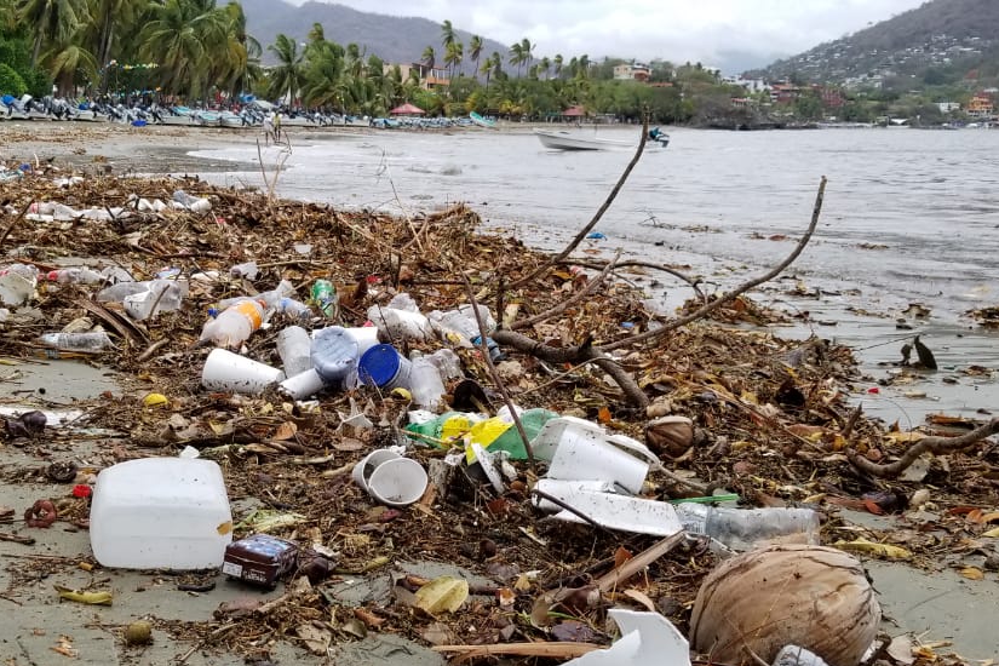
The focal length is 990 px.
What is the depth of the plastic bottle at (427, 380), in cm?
433.6
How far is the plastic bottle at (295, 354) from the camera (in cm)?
460.9
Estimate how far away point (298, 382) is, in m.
4.258
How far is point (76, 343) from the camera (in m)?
4.750
